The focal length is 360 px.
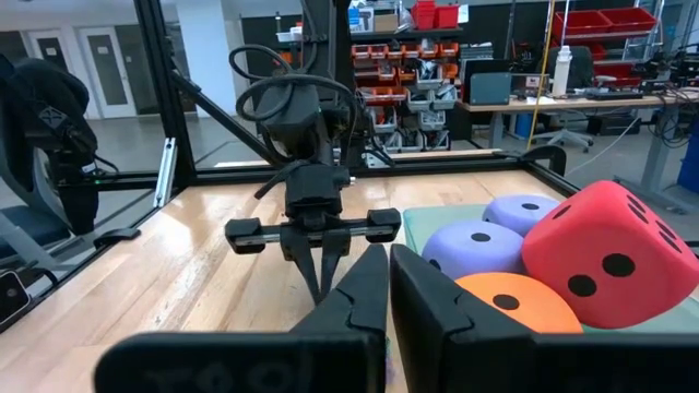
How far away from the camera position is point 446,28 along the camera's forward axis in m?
2.075

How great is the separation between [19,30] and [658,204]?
674.5 cm

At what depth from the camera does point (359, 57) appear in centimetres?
215.2

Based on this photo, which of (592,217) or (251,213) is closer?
(592,217)

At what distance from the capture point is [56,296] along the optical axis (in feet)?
1.337

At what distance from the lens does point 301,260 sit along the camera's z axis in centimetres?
35.3

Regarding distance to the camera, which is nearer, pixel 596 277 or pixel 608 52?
pixel 596 277

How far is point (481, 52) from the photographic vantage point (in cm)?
360.3

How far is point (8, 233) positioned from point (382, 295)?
4.994ft

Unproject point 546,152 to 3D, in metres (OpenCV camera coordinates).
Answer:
(0.408, -0.099, 0.735)

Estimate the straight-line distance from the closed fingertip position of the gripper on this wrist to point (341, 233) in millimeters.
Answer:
254

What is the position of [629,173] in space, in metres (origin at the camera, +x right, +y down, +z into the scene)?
(2.366, -0.225, 2.978)

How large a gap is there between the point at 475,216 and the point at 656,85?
8.590 ft

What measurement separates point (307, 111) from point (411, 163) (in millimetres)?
475

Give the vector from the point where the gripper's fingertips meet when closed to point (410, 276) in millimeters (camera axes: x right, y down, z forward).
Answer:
(3, -1, -28)

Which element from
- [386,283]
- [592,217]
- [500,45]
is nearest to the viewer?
[386,283]

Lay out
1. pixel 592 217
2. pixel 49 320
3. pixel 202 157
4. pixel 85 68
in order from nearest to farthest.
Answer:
pixel 592 217 < pixel 49 320 < pixel 202 157 < pixel 85 68

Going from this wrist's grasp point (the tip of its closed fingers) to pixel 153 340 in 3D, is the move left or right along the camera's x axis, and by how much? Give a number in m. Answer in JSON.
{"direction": "left", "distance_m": 0.030}

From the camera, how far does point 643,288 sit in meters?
0.239

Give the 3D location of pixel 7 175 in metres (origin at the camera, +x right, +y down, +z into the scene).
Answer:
(-1.247, -0.088, 1.274)

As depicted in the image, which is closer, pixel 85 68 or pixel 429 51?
pixel 429 51

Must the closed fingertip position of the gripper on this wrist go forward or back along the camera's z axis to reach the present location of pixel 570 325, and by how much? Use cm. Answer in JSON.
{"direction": "forward", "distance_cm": 10.8}

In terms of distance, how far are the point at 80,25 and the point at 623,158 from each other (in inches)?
250.19

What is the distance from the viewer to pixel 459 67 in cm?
218.4

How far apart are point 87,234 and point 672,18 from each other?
5563 millimetres

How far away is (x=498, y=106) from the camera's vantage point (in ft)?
6.918

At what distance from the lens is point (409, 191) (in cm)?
66.3
